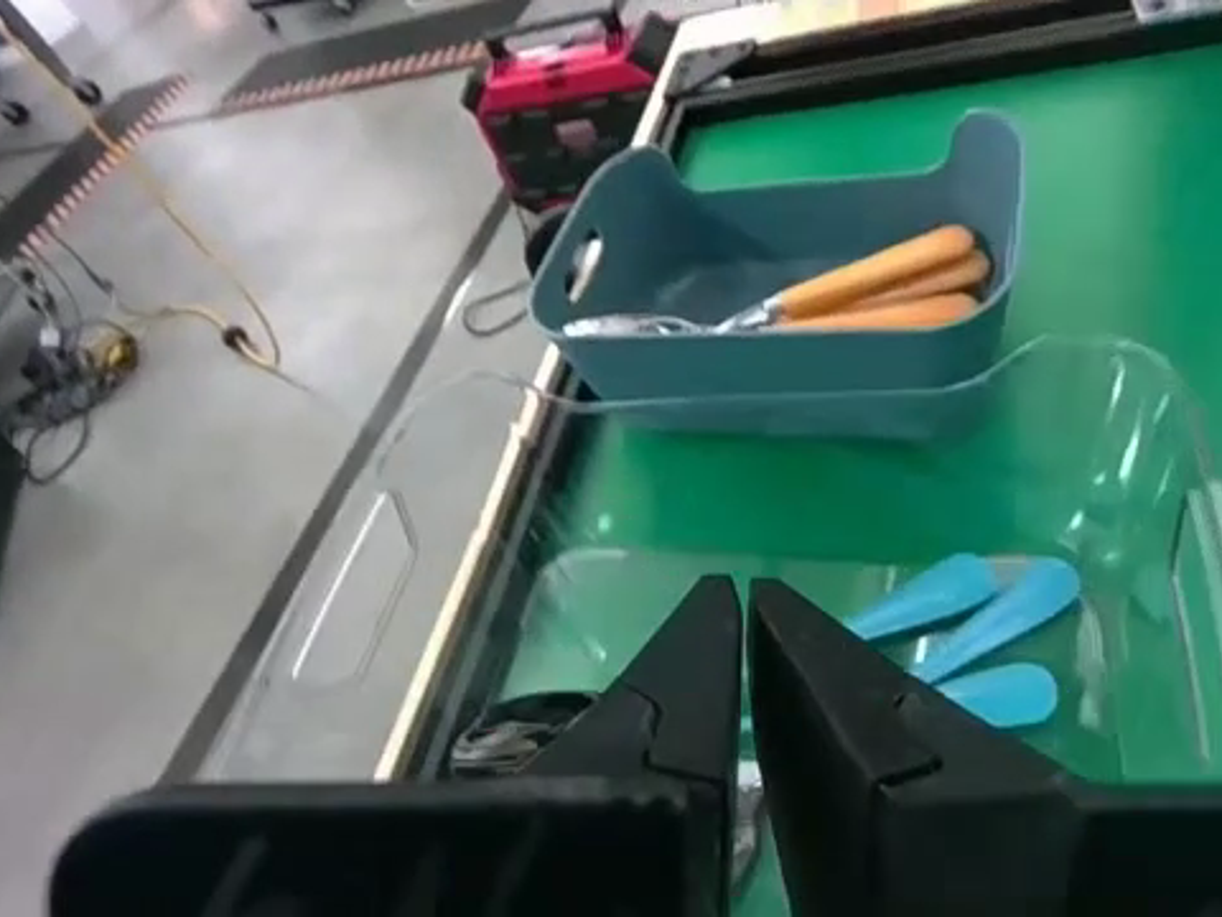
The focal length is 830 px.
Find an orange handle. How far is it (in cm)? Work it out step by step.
Position in the image: (899, 263)
Opposite edges: (779, 311), (970, 235)
Apparent size = √((970 - 779)² + (311 - 235)²) = 206 px
Actual size ≈ 9.4 cm
Distance from the camera = focal length · actual size / apparent size = 830 · 9.4 / 206 = 37.9 cm
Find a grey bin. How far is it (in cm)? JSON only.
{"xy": [706, 250], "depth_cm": 45.5}
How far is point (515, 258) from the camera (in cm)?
211.7
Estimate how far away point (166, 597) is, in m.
1.714
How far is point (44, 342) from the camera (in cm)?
245.7
